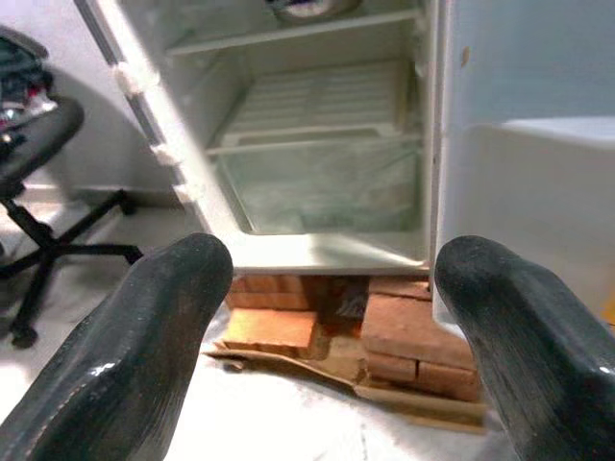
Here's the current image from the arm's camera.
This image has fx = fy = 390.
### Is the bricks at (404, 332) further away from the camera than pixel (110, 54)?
Yes

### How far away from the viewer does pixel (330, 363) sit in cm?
I'd say 89.1 centimeters.

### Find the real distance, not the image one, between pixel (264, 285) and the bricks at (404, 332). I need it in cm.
roughly 33.4 centimeters

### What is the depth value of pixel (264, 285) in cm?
Roughly 89.7 centimeters from the viewpoint.

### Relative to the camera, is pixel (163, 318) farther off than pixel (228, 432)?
No

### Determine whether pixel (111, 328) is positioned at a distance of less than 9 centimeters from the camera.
Yes

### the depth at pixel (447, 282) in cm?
Around 9.7 centimeters.

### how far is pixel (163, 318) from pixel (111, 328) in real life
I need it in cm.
Roughly 0.8 centimeters.

